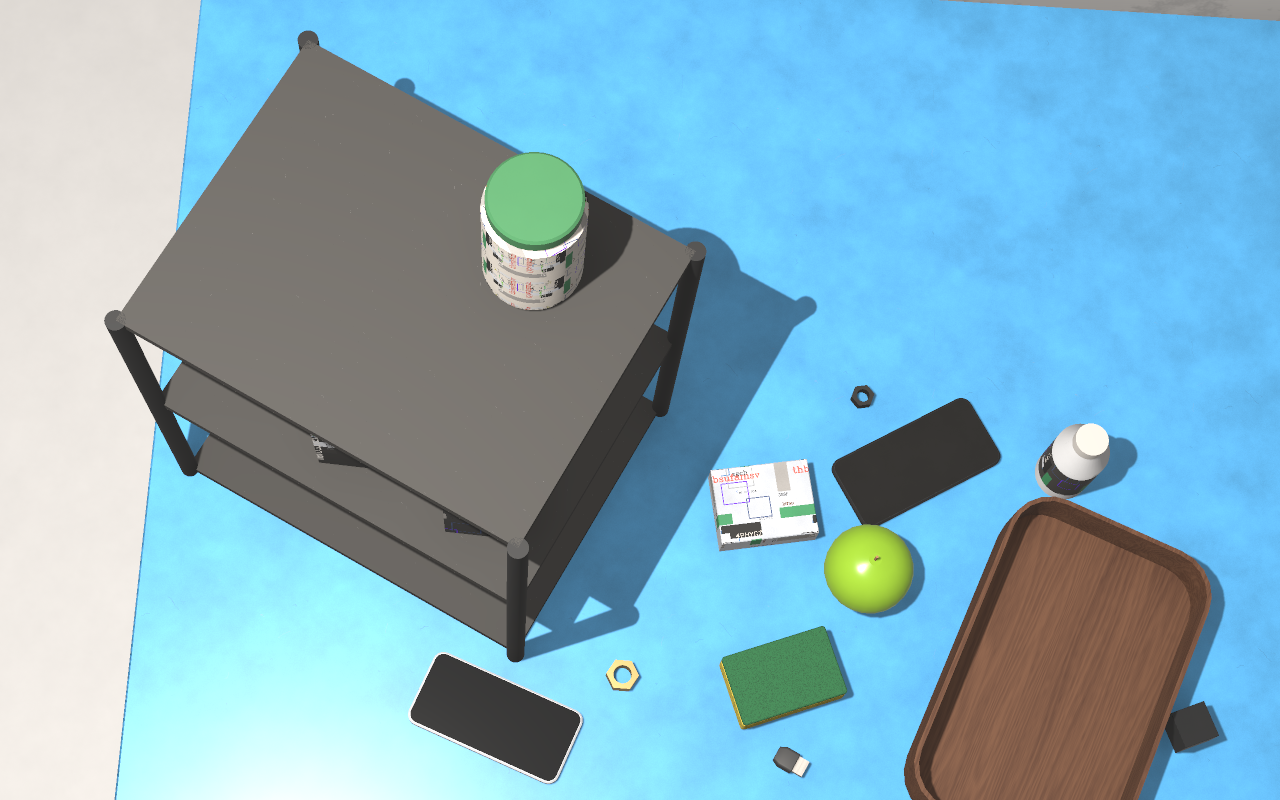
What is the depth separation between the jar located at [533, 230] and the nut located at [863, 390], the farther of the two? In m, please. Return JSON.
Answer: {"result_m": 0.55}
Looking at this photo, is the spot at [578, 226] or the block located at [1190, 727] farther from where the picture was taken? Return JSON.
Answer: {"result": "block located at [1190, 727]"}
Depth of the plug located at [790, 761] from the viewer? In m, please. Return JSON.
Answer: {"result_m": 1.96}
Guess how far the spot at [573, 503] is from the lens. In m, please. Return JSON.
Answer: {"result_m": 1.82}
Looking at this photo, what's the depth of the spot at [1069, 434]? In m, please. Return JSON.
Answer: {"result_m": 1.98}
